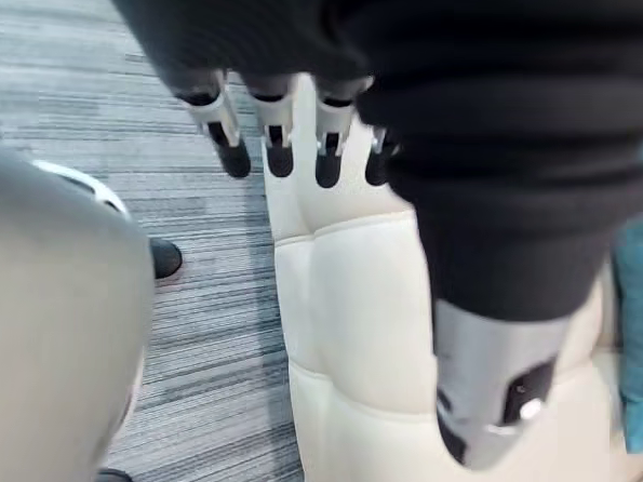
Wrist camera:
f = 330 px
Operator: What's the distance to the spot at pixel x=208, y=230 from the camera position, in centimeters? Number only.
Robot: 60.0
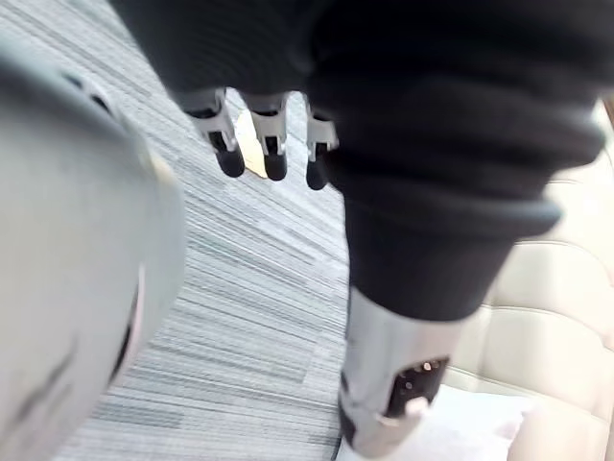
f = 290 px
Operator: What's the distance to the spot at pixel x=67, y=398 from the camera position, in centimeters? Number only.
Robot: 9.8
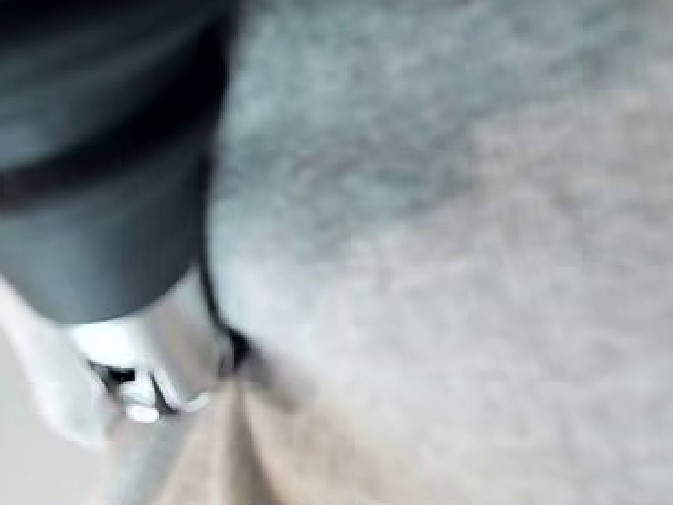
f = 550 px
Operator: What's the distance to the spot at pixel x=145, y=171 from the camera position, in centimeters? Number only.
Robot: 7.0
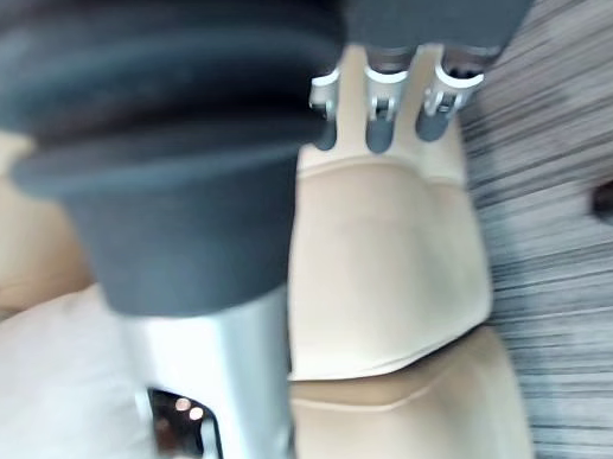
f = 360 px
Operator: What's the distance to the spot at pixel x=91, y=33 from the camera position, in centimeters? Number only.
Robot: 4.0
